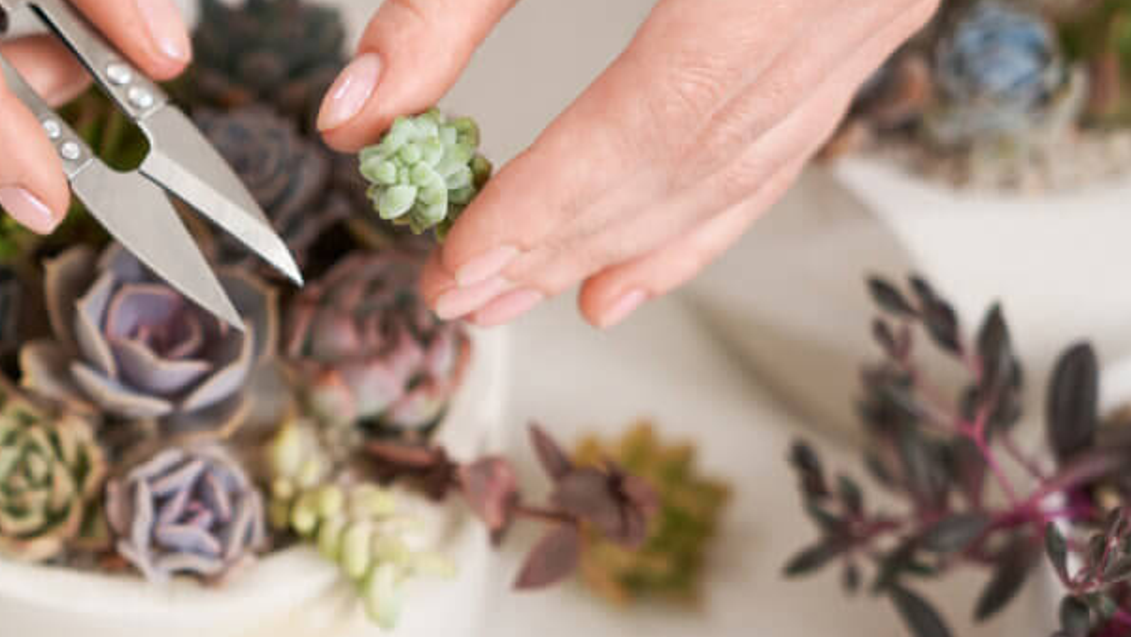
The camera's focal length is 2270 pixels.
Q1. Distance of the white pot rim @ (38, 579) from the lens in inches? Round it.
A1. 17

